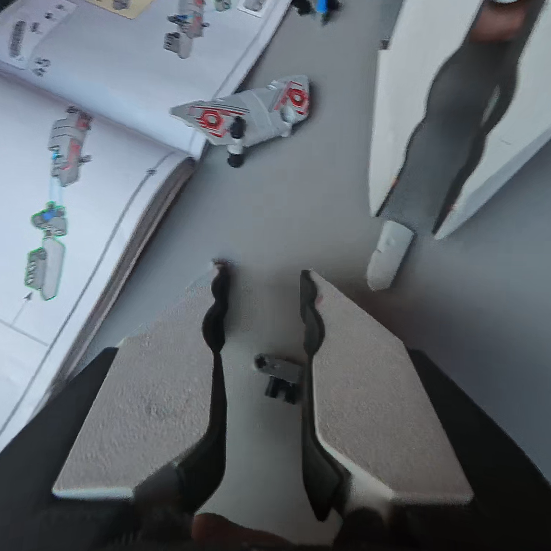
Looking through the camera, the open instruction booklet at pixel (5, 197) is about 16.4cm away.
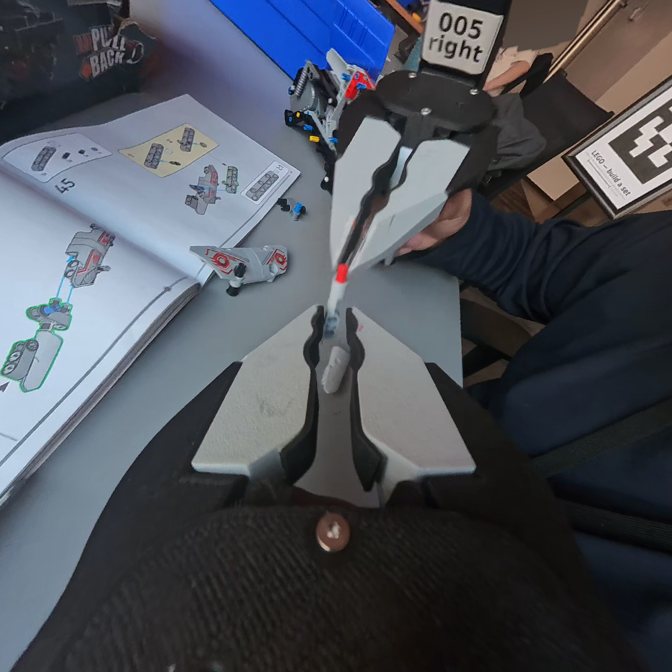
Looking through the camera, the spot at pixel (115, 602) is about 4.2cm away.
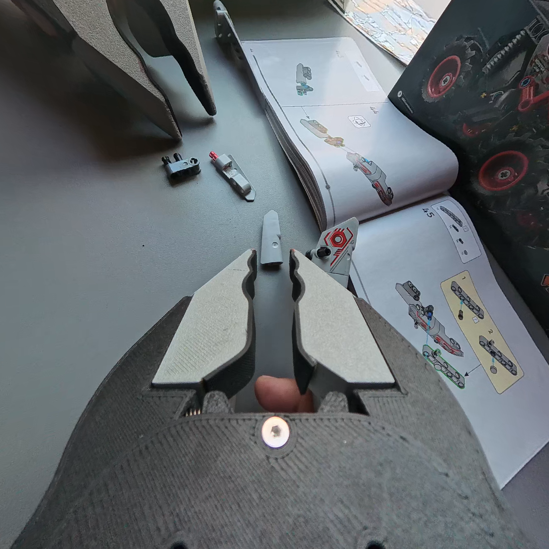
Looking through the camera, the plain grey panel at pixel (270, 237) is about 15.8cm away.
